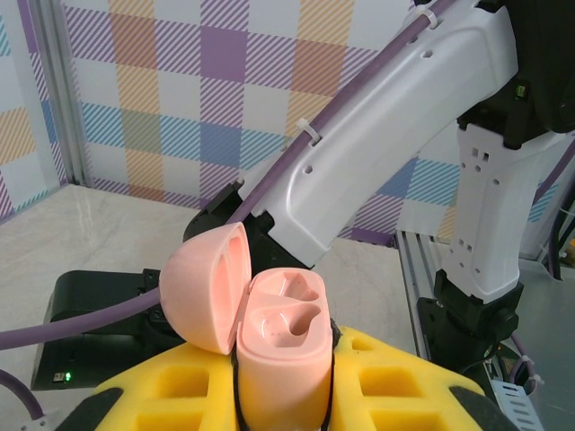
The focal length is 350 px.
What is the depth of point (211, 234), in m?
0.083
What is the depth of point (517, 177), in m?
0.281
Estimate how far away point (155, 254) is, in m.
0.595
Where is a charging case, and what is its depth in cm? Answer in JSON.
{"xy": [280, 359], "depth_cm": 6.4}
